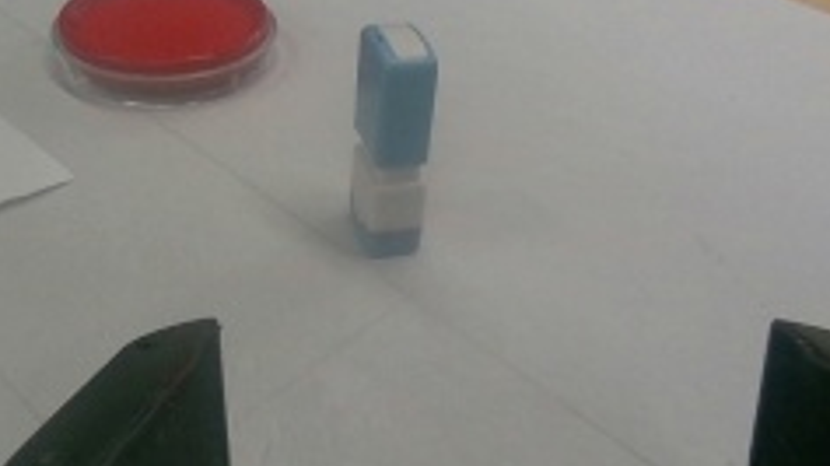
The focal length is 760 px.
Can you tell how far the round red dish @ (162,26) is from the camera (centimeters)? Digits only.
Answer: 28.0
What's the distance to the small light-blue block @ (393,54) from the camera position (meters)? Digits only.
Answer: 0.182
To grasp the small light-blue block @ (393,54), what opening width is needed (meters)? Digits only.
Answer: 0.019
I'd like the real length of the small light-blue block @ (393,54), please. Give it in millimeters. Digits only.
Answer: 34
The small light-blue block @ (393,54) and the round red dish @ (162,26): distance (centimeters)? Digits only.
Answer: 14.0
